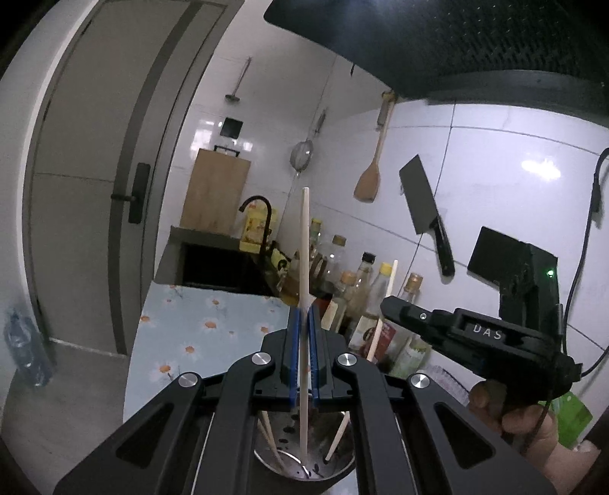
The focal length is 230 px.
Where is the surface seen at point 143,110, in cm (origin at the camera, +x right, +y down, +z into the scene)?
(-73.2, -64.9, 71.8)

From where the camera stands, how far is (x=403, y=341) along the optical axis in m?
0.46

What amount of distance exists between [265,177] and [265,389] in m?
1.10

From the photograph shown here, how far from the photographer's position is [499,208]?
32.5 centimetres

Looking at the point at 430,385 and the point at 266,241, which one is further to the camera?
the point at 266,241

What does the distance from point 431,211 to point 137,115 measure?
1.19 meters

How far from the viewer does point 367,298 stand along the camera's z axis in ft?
1.80

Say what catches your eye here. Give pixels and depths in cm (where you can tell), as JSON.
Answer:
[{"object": "steel utensil holder", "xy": [334, 477]}, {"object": "cleaver", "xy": [422, 202], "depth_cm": 47.7}, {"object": "cutting board", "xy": [215, 189], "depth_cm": 98.2}, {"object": "black faucet", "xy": [269, 214], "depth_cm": 99.0}, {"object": "pale chopstick", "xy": [305, 244], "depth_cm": 12.6}]

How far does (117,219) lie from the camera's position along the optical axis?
0.84m

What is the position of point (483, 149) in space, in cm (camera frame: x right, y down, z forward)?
(36.7, -21.9, 35.0)

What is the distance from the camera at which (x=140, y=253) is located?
95.2 centimetres

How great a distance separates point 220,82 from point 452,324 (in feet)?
3.84

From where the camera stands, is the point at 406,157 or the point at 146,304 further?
the point at 406,157

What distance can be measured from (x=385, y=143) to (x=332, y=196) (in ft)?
0.90

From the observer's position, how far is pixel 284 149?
1.05 m

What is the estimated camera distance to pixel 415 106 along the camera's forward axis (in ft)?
1.67

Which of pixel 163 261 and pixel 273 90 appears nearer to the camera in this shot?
pixel 163 261

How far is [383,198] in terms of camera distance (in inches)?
23.69
